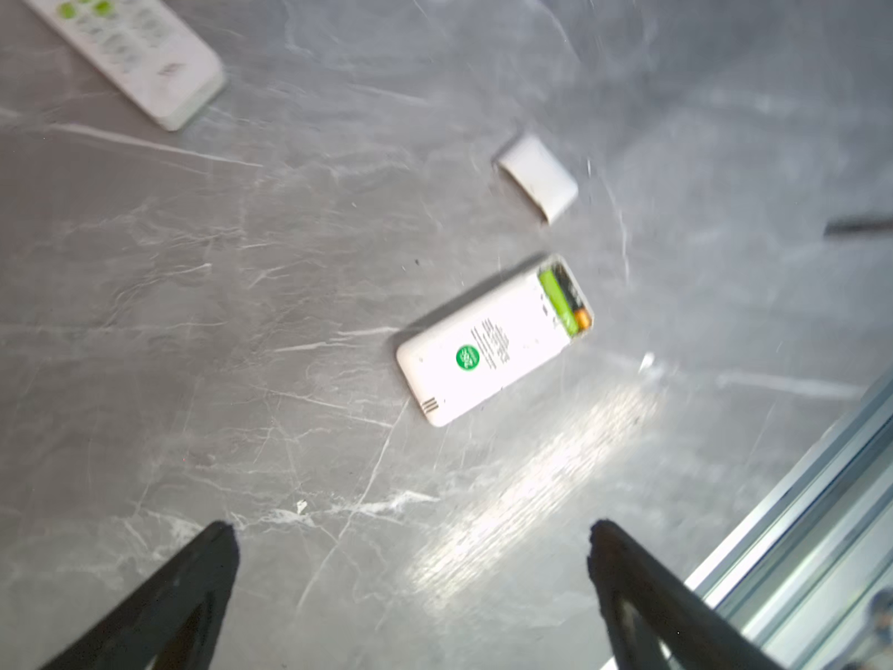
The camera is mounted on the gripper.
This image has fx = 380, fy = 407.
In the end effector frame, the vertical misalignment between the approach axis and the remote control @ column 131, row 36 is 13.5cm up.
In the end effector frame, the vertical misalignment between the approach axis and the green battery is 0.5cm up.
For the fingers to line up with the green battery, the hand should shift 9.0cm to the right.
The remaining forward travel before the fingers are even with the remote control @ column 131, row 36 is 22.4cm.
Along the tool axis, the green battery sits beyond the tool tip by 17.0cm.
